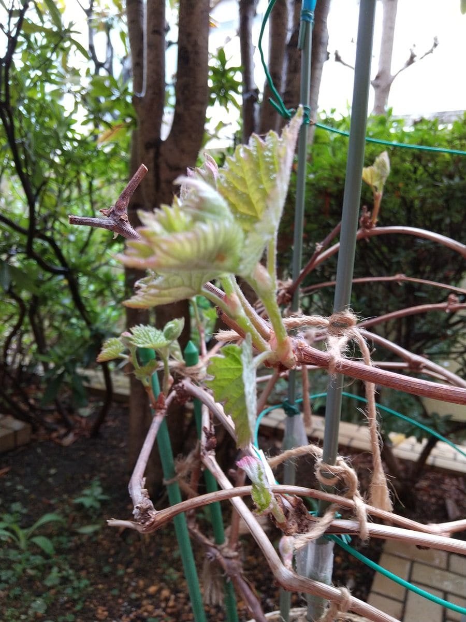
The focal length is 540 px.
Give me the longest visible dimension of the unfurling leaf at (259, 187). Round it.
8 cm.
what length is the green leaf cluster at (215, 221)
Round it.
10 cm.
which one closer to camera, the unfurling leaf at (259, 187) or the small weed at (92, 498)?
The unfurling leaf.
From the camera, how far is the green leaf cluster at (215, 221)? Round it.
21 cm.
